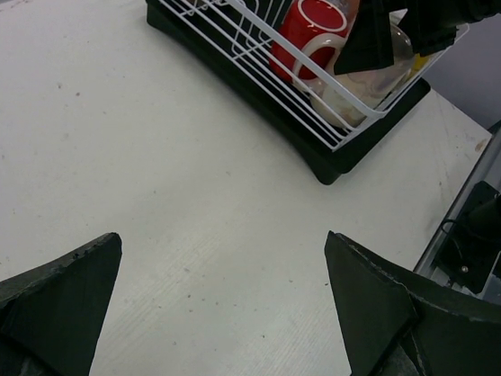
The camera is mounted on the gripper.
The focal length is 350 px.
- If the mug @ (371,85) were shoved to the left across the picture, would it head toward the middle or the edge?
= the middle
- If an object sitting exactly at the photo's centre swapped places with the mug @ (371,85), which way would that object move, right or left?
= right
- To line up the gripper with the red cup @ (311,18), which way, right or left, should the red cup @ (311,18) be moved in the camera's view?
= left
